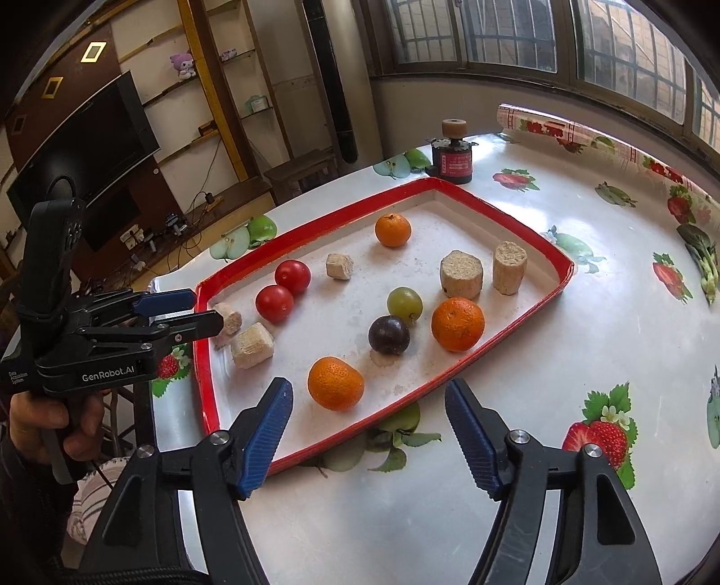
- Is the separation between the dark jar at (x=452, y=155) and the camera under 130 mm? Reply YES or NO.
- NO
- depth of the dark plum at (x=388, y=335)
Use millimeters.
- The depth is 179 mm.
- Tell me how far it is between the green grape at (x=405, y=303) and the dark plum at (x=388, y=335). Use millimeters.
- The distance is about 29 mm.
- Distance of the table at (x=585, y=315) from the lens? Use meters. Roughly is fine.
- About 0.18 m.
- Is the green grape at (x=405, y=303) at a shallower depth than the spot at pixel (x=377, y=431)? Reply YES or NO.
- NO
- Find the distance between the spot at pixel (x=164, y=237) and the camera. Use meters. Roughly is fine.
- 1.46 m from the camera.
